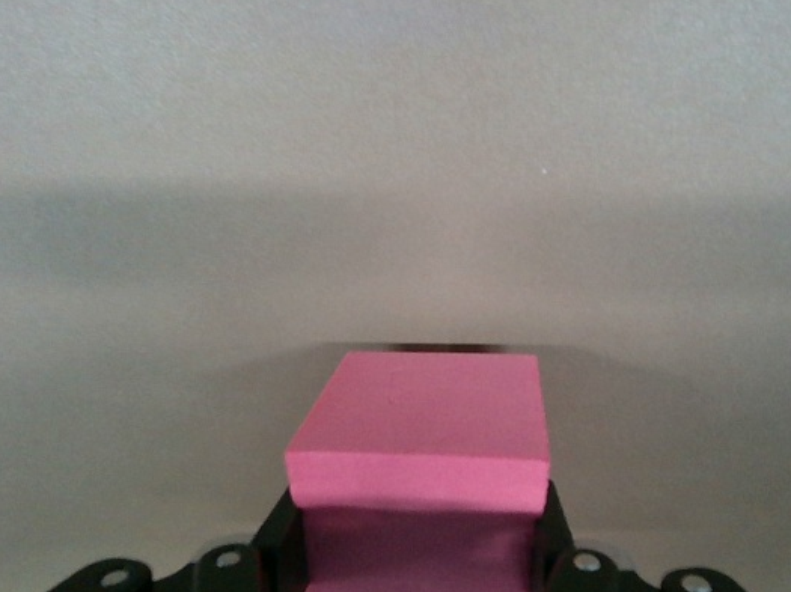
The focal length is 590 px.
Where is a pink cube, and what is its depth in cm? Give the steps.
Pixel: (416, 460)
Opposite edges: (302, 506), (543, 506)
Apparent span = 543 − 302 = 241 px
True span ≈ 5.5 cm
Distance = focal length × true span / apparent span = 590 × 5.5 / 241 = 13.5 cm
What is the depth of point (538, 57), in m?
0.175
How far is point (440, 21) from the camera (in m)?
0.172
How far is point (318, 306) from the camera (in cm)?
19.8
